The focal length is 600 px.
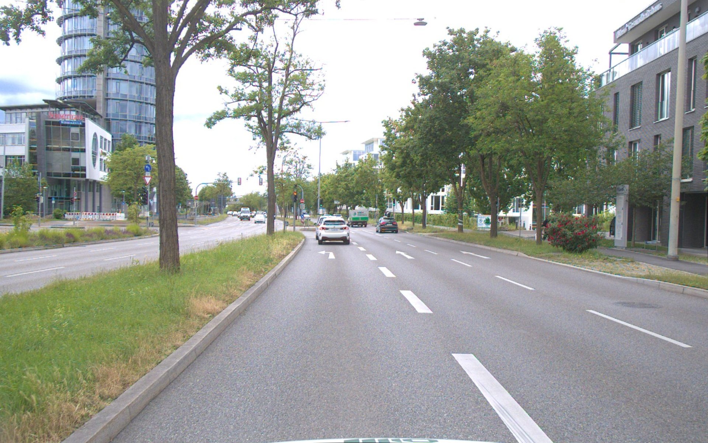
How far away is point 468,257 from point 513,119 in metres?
6.49

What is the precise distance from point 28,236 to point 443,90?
2183cm

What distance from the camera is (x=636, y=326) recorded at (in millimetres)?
8823

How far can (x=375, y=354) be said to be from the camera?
21.3 feet

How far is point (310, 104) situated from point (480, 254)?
12693mm

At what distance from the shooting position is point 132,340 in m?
6.03

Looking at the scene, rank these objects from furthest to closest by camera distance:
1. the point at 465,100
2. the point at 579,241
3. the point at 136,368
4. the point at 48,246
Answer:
the point at 465,100 → the point at 48,246 → the point at 579,241 → the point at 136,368

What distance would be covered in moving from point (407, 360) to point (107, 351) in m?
3.05

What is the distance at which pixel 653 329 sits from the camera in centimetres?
854

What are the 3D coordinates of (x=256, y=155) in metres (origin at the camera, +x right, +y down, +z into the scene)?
(-5.98, -3.44, 34.32)

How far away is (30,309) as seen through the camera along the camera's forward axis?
829 centimetres

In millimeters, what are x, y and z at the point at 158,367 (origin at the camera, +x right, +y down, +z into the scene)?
(-1880, 1329, 5558)

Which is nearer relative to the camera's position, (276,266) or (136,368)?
(136,368)

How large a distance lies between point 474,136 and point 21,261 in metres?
22.0

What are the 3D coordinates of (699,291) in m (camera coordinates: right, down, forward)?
(7.06, 1.45, 12.37)

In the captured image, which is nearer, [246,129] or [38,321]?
[38,321]

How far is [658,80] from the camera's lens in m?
35.1

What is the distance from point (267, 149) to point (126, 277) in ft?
71.3

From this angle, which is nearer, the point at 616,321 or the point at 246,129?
the point at 616,321

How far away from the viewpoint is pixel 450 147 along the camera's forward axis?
33.8 m

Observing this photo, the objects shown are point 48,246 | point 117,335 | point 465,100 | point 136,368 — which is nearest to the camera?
point 136,368

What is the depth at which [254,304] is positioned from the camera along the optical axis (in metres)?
10.3

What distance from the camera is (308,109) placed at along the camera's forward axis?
108 ft
